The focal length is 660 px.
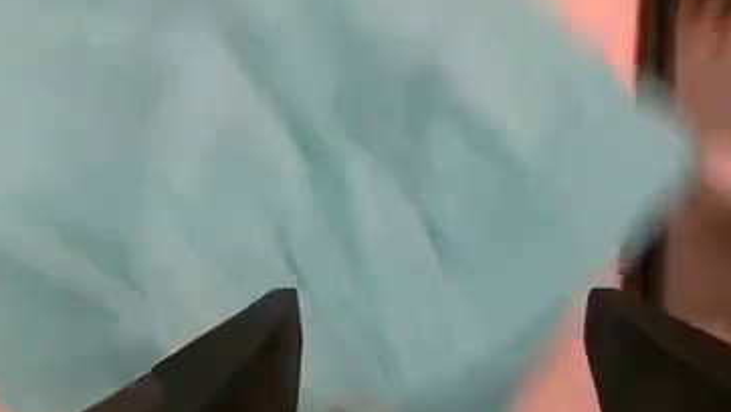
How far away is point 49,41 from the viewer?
0.30 meters

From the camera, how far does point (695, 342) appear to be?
0.266 feet

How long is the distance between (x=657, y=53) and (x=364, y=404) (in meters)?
0.22

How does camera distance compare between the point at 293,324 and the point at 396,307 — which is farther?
the point at 396,307

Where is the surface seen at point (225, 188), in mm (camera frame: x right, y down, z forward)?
(-61, -7, 287)

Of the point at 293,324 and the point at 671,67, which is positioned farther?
the point at 671,67

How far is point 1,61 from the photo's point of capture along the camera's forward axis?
0.29 metres

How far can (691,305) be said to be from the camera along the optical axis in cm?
28.2

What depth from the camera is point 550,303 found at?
27.5 centimetres

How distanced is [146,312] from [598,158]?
209 millimetres

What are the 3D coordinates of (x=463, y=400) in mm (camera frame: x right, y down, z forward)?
(39, 78, 261)

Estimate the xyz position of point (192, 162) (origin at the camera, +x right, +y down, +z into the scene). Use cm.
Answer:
(-7.5, -1.9, 28.9)

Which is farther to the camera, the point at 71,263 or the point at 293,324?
the point at 71,263

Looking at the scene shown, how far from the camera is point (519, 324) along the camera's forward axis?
0.893ft

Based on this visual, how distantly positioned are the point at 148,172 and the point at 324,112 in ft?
0.27

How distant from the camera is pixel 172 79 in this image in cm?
29.6

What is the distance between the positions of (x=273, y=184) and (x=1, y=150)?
0.12 meters

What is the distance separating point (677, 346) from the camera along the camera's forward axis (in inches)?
3.16

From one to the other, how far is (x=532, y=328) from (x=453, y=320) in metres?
0.03

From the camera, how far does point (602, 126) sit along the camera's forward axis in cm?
30.1

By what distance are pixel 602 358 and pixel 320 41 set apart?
23.7cm
